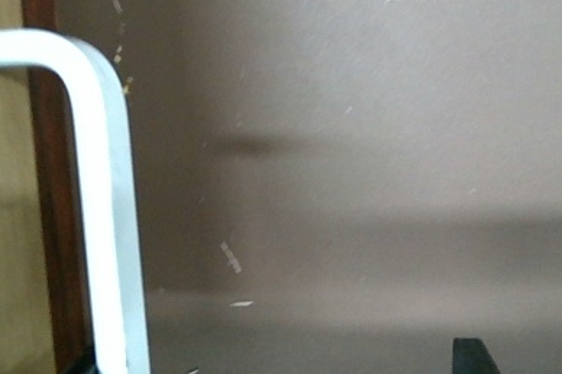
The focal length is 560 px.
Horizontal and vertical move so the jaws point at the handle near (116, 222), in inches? 1.4 inches left and 1.9 inches up should do it.
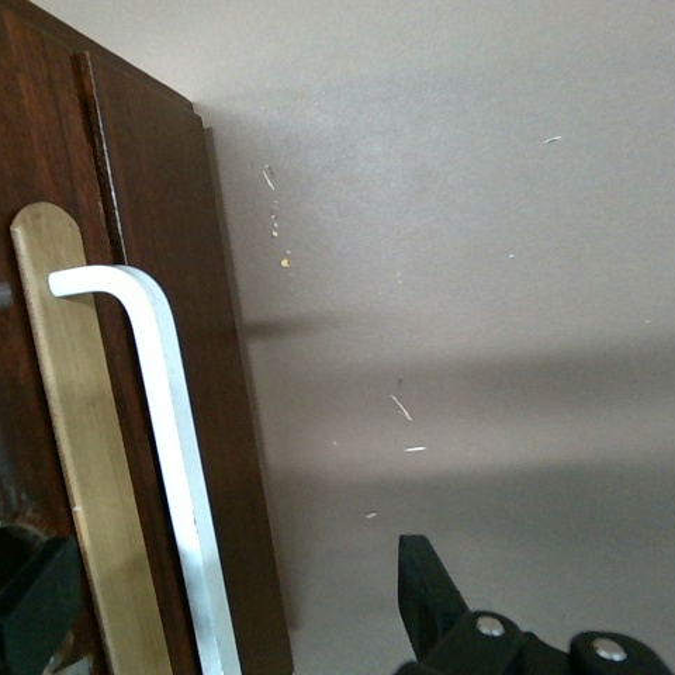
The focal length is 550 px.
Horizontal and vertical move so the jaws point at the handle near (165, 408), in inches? 0.8 inches left and 1.7 inches up should do it.
